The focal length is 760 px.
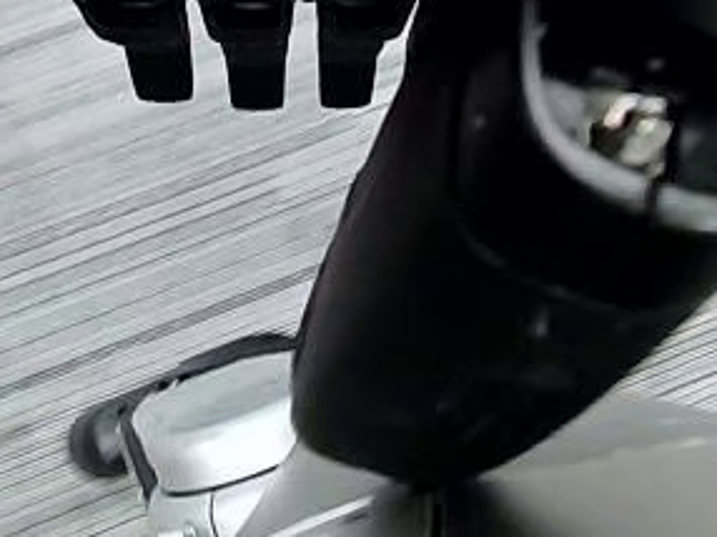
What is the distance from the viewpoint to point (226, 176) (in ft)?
2.15

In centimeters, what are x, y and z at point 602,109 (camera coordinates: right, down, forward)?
(1.9, -1.2, 5.9)

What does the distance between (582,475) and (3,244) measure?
0.64m

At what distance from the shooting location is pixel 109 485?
607 mm

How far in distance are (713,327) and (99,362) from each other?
521 millimetres

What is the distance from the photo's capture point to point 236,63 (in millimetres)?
137

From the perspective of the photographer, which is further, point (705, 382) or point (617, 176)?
point (705, 382)

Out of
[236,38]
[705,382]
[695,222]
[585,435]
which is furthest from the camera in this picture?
[705,382]

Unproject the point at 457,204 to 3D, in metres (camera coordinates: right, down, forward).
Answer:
(0.009, -0.006, 0.066)

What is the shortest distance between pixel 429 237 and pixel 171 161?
615 mm

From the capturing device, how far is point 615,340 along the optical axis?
0.226 ft

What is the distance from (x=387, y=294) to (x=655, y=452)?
34 millimetres

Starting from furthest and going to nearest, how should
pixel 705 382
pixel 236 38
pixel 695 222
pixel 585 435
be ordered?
1. pixel 705 382
2. pixel 236 38
3. pixel 585 435
4. pixel 695 222

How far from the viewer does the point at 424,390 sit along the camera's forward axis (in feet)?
0.28

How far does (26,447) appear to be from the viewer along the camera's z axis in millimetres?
608

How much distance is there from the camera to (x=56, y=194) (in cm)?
64.3

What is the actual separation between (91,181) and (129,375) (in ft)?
0.56

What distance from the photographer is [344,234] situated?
0.287 ft

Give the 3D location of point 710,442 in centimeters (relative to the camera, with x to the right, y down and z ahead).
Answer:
(3.7, 1.8, 8.4)

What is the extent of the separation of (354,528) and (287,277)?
550 millimetres

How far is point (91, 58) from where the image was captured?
0.67m

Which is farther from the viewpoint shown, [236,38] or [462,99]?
[236,38]
